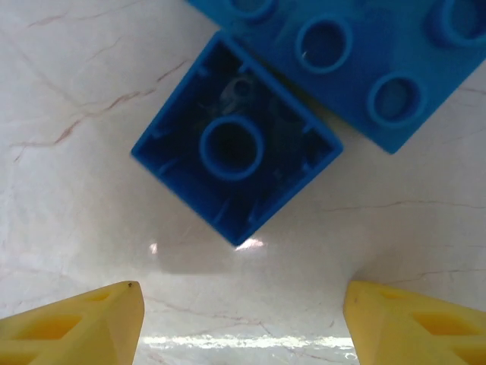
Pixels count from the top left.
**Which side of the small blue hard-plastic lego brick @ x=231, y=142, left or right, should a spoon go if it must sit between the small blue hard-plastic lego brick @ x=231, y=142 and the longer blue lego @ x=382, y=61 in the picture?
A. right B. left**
A.

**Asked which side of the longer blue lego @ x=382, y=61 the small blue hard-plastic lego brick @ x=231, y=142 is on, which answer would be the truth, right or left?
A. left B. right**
A.

